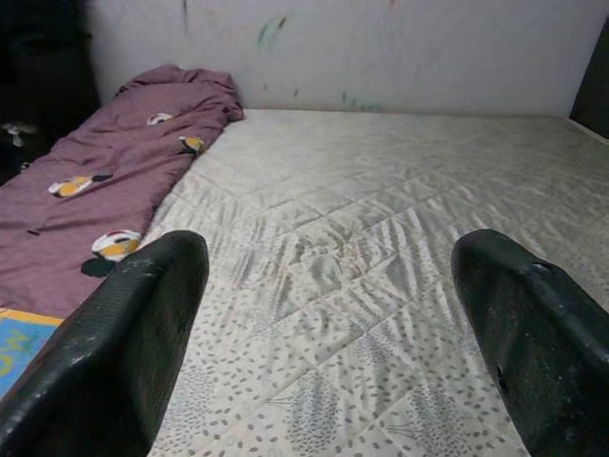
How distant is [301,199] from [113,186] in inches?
16.41

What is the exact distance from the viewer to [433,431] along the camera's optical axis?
1.385 feet

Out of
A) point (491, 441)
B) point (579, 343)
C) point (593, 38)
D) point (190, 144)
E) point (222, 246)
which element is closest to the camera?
point (579, 343)

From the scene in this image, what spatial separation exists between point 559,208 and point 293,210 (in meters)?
0.581

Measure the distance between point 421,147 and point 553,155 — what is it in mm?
367

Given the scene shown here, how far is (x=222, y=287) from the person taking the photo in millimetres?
616

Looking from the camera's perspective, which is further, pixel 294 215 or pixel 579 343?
pixel 294 215

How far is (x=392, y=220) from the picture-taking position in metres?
0.789

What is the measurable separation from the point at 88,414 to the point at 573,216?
38.10 inches

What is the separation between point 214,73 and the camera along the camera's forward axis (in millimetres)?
1365

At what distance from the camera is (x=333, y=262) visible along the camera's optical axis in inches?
26.54

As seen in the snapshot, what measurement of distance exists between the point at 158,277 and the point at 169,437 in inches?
16.60

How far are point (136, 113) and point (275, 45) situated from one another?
52.3 centimetres

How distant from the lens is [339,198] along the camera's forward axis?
86.5cm

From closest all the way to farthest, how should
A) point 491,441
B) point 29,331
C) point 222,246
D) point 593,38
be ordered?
point 491,441, point 29,331, point 222,246, point 593,38

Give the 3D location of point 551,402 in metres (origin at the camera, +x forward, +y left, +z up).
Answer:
(0.065, -0.041, -0.029)

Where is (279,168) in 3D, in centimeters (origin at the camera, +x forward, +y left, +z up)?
(99.5, 7.2, 15.1)

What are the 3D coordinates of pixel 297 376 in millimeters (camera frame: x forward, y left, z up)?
(479, 12, -183)

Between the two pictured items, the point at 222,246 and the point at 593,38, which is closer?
the point at 222,246

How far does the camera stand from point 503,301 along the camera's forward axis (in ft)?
0.252

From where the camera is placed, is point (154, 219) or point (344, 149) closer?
point (154, 219)

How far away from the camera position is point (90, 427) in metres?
0.057

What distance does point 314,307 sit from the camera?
0.579 meters
